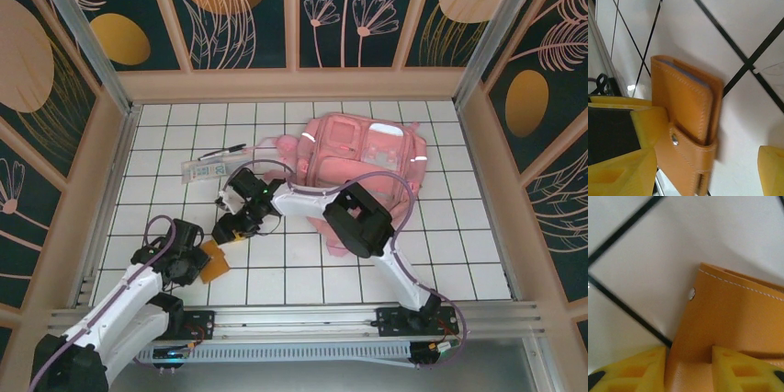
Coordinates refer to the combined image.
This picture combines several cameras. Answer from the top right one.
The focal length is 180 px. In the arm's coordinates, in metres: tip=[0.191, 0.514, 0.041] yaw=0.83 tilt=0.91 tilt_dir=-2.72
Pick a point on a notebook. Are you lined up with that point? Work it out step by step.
Notebook: at (688, 115)
Going straight down, the gripper lands at: (739, 141)
Error right in the picture: about -0.031 m
Error up in the picture: about 0.012 m
Picture right, in the arm's axes = (cos(yaw), sin(yaw)) = (cos(0.83), sin(0.83)) = (0.675, 0.738)
Picture up, in the arm's axes = (-sin(yaw), cos(yaw)) = (-0.738, 0.675)
Move = error right * picture right + error up * picture up = -0.031 * (0.675, 0.738) + 0.012 * (-0.738, 0.675) = (-0.030, -0.015) m
Target = tip + move = (0.191, 0.514) + (-0.030, -0.015) = (0.161, 0.499) m
Length of the move = sqrt((-0.030)^2 + (-0.015)^2) = 0.034 m
Lined up (within 0.02 m)? 0.034 >= 0.02, so no
